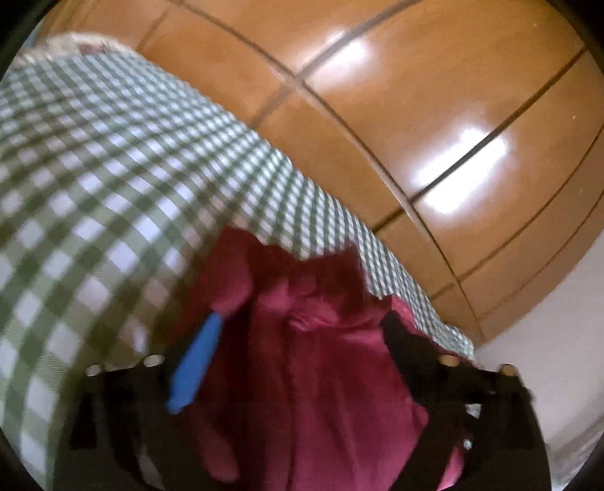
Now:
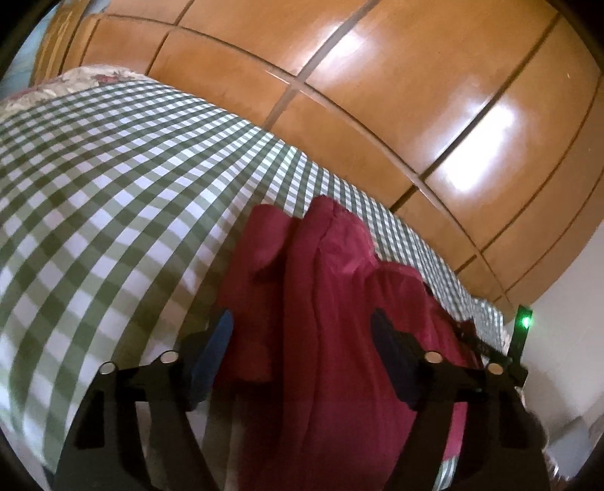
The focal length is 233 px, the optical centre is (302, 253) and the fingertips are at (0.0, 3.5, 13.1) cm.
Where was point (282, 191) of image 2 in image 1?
[261, 204]
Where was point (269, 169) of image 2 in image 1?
[250, 176]
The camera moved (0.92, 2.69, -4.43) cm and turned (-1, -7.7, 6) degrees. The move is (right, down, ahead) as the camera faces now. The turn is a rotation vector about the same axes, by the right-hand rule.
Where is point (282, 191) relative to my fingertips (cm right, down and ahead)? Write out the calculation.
Match in image 1: (261, 204)
Lens distortion: too large to triangulate
Depth by eye ≈ 31.0 cm
Right of the camera ≈ -2.7 cm
Down from the camera ≈ -8.5 cm
Offset = (right, down, depth) - fingertips = (-2.7, -8.5, 31.0) - (0.0, 3.5, 13.1) = (-2.7, -12.0, 17.9) cm
Between the fingers? no
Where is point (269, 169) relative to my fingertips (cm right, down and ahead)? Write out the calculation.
Match in image 1: (250, 176)
Lens distortion: small
Without the rotation = (250, 176) rotated by (1, 7.7, -6) degrees = (274, 177)
Disparity in y = 177 - 169 = 8 px, too small to triangulate
Depth by eye ≈ 33.5 cm
Right of the camera ≈ -4.9 cm
Down from the camera ≈ -12.8 cm
Offset = (right, down, depth) - fingertips = (-4.9, -12.8, 33.5) - (0.0, 3.5, 13.1) = (-4.9, -16.3, 20.4) cm
Between the fingers? no
